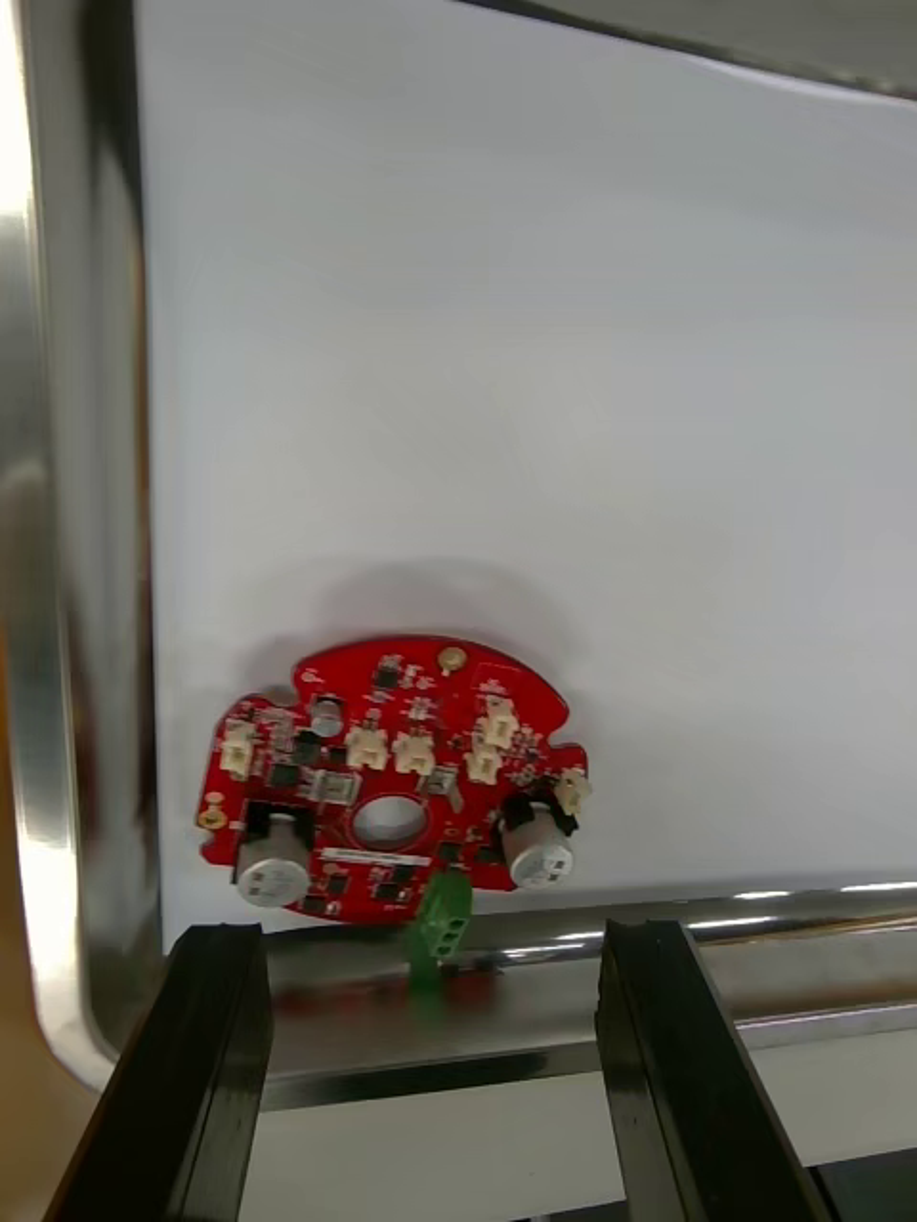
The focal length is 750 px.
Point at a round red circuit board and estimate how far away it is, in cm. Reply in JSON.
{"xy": [394, 802], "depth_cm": 18.3}
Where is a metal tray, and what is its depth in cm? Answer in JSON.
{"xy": [58, 573], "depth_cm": 13.1}
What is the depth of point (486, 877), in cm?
19.9
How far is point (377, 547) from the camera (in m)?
0.168
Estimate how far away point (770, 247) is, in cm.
16.5
